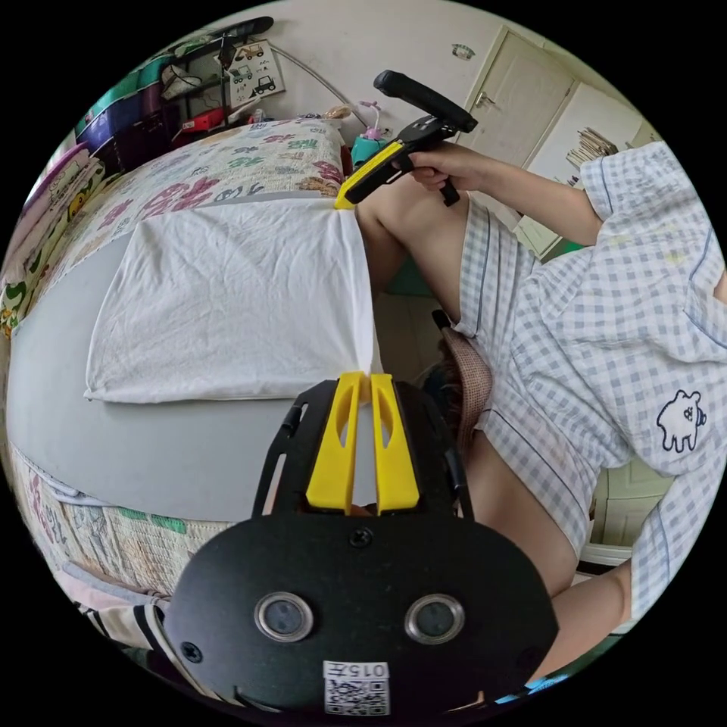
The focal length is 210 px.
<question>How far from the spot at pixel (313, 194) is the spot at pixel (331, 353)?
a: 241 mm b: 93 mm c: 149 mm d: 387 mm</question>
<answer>d</answer>
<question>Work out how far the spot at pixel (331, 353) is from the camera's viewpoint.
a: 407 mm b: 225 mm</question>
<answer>b</answer>
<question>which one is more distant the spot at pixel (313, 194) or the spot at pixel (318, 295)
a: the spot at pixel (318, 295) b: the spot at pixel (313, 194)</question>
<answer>b</answer>
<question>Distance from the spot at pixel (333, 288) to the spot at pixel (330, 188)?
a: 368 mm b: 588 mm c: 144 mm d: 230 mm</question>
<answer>a</answer>
